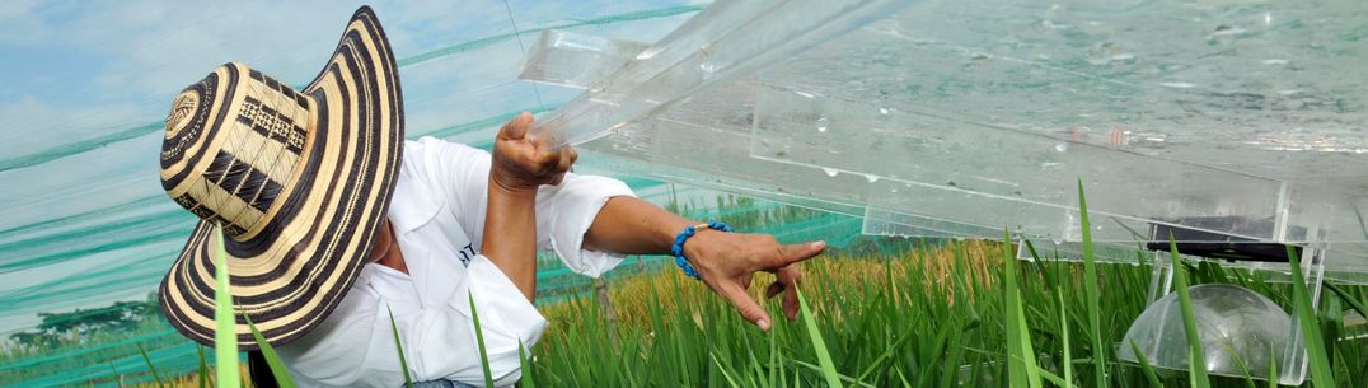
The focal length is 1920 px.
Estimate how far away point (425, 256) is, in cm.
244.1
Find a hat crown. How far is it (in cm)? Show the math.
Location: (234, 146)
Edge pixels: (210, 221), (258, 71)
Span in pixels = sqrt((258 - 210)^2 + (221 - 71)^2) = 157 px
True span ≈ 18.5 cm
Distance = focal length * true span / span in pixels = 1920 * 18.5 / 157 = 226.2 cm
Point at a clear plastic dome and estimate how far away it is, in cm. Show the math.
Location: (1216, 331)
Edge pixels: (1127, 333), (1291, 328)
Span in pixels = sqrt((1291 - 1127)^2 + (333 - 328)^2) = 164 px
True span ≈ 16.0 cm
Distance = focal length * true span / span in pixels = 1920 * 16.0 / 164 = 187.3 cm
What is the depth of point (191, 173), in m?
2.225
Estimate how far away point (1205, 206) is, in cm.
177.8
